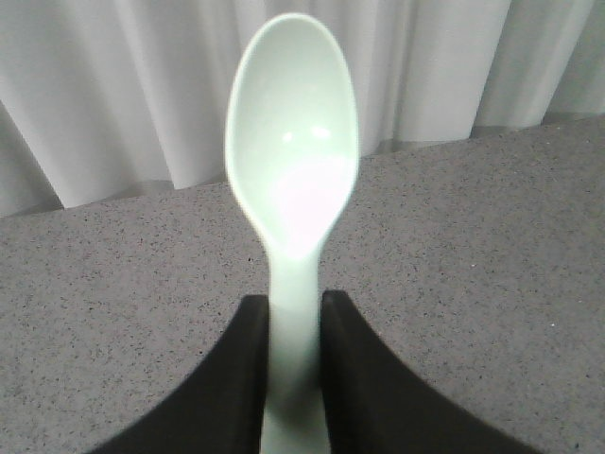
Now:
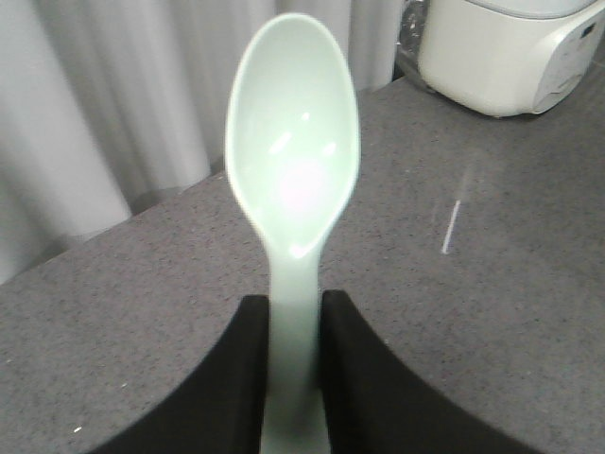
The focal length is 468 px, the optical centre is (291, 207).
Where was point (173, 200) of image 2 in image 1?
[502, 135]
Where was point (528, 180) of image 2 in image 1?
out of view
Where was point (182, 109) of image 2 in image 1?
[564, 50]
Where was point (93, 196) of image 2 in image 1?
[449, 107]
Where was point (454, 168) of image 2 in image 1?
out of view
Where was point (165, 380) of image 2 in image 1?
[501, 276]
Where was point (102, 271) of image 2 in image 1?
[437, 174]
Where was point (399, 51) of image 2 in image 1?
out of view
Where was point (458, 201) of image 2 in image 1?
out of view
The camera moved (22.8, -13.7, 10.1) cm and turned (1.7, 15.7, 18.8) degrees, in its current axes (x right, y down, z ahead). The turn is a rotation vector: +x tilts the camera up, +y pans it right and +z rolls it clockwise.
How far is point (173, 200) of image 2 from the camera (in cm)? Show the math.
Same point in image 1: (502, 135)
Lens distortion: small
With the camera's turn undone = (502, 135) rotated by (-1.7, -15.7, -18.8) degrees = (334, 114)
Shift in x = 334 - 173 = 161 px
Pixels from centre = 334 - 291 = 43 px
Depth = (focal length * move right - pixels from centre * move ahead) / shift = (468 * 22.8 - 43 * 10.1) / 161 = (10670.4 - 434.3) / 161 = 10236.1 / 161 = 63.6 cm
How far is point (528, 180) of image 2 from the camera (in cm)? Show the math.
Same point in image 1: out of view, so can't triangulate
Depth: about 62.5 cm
